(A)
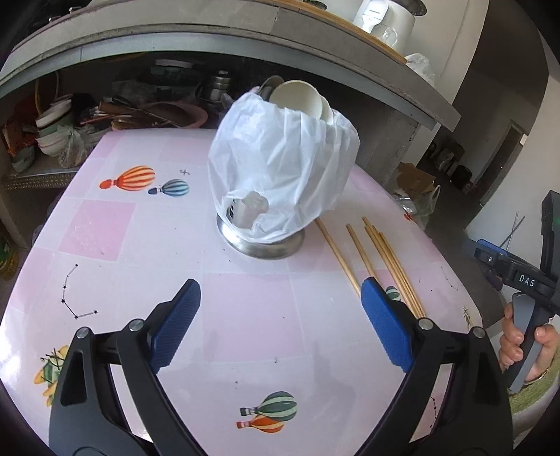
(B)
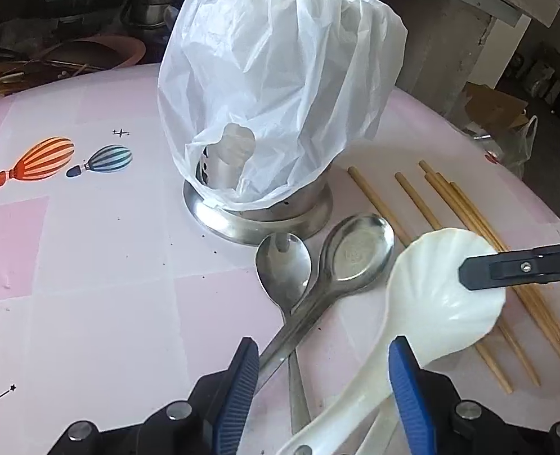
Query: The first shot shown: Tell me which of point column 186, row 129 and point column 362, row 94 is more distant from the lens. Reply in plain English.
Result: Point column 362, row 94 is further away.
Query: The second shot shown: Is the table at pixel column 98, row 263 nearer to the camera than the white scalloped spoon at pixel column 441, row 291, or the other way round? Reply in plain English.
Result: The nearer one is the white scalloped spoon.
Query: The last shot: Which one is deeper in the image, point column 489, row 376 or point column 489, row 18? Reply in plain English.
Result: Point column 489, row 18 is the farther one.
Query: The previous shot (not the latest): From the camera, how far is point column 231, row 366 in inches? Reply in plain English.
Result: Looks like 6.1 inches.
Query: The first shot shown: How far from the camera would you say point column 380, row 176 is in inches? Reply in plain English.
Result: That's 24.6 inches.
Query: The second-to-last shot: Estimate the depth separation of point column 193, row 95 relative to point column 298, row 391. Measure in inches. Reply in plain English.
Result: 19.5 inches.
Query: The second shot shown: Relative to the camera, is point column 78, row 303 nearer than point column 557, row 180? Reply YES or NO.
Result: YES.
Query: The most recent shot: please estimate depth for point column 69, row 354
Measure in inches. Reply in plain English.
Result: Maybe 6.4 inches.
